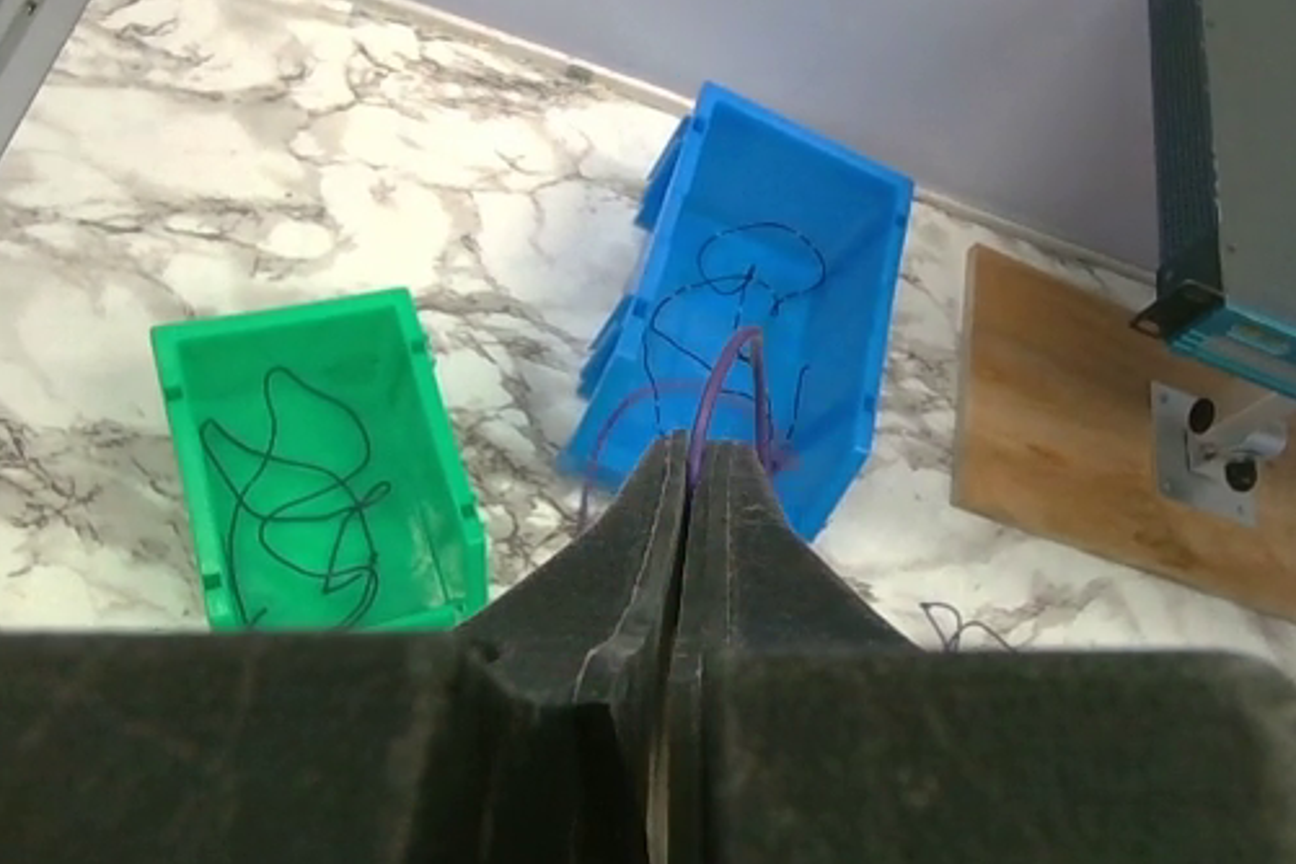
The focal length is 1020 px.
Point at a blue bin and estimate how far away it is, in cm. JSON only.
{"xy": [774, 223], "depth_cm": 71.0}
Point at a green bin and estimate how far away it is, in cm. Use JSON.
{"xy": [332, 508], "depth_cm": 53.7}
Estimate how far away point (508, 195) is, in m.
0.665
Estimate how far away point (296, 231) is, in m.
0.596
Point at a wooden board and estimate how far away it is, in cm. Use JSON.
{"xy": [1056, 366], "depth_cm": 78.5}
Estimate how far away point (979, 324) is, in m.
0.770
